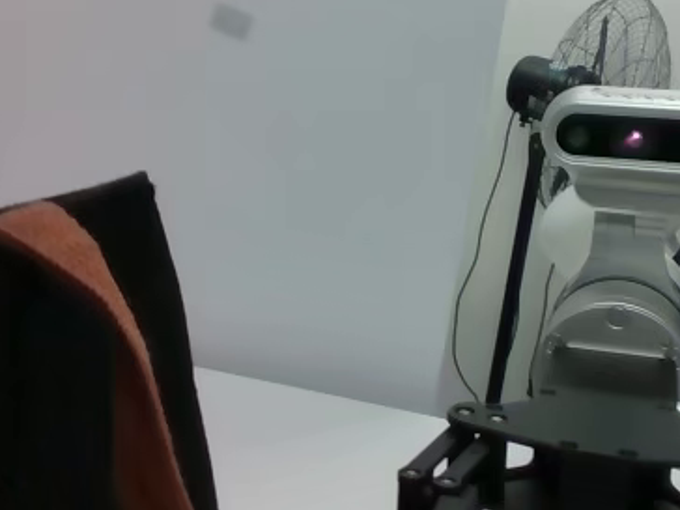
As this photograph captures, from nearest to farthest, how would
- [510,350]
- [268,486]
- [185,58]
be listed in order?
[268,486] < [185,58] < [510,350]

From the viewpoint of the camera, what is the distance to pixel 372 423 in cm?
83.0

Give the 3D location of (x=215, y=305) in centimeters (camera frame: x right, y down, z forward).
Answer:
(-9.8, 4.0, 90.8)

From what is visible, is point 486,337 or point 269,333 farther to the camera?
point 486,337

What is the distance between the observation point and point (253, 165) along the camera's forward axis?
2.918 feet

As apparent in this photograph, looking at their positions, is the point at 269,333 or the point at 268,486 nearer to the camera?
the point at 268,486

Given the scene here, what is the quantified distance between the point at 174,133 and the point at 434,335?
0.849 feet

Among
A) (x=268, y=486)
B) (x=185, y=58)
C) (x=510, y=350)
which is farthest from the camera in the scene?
(x=510, y=350)

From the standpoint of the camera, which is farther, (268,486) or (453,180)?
(453,180)

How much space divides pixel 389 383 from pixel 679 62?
1.626 metres

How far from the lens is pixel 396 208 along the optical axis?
89.1 centimetres

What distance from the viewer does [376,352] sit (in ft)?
2.985

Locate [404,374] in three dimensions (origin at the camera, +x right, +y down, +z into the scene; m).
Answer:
(0.051, 0.095, 0.911)

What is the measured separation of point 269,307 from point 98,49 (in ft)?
0.790

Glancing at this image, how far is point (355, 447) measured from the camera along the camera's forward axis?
77.1 centimetres

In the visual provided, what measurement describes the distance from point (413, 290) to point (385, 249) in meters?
0.040

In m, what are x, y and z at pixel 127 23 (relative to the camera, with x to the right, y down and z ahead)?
(-0.162, -0.178, 0.872)

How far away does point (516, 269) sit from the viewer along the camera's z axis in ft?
8.158

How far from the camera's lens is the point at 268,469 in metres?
0.701

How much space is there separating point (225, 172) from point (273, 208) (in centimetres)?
4.7

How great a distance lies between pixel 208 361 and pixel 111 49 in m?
0.257

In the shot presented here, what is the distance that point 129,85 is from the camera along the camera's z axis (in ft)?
2.889

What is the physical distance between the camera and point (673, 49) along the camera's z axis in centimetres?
230.7
